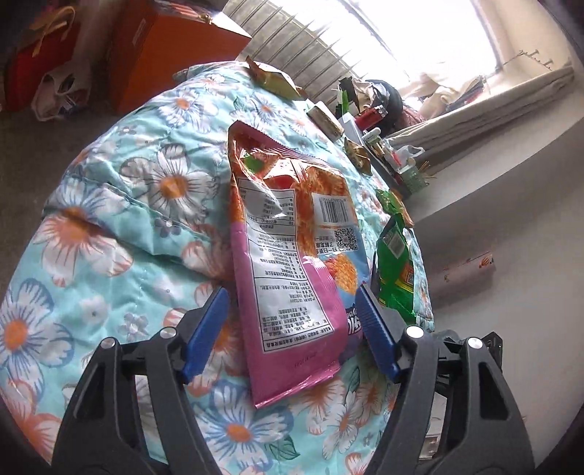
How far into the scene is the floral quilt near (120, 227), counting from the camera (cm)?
The camera sees the floral quilt near (120, 227) at a depth of 10.1 centimeters.

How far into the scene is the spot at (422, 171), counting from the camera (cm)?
The camera sees the spot at (422, 171) at a depth of 126.5 centimeters.

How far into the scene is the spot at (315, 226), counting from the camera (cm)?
The camera sees the spot at (315, 226) at a depth of 19.8 centimeters.

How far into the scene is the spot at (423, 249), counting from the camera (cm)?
The camera sees the spot at (423, 249) at a depth of 159.2 centimeters.

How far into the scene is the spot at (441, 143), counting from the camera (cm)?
The camera sees the spot at (441, 143) at a depth of 119.7 centimeters.

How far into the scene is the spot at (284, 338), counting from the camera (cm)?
The camera sees the spot at (284, 338) at a depth of 12.6 centimeters.

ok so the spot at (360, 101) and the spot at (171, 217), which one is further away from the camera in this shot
Comparing how far the spot at (360, 101) and the spot at (171, 217) are from the camera, the farther is the spot at (360, 101).

